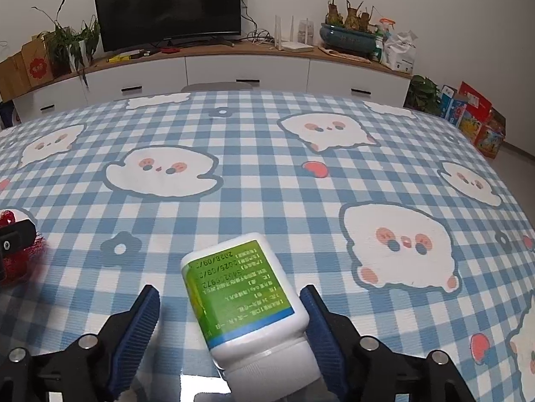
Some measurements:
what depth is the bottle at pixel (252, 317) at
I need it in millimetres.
89 mm

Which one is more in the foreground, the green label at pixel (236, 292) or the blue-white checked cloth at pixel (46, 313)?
the green label

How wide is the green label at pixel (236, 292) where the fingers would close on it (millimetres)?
34 mm

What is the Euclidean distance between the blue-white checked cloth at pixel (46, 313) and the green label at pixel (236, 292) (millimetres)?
126 mm

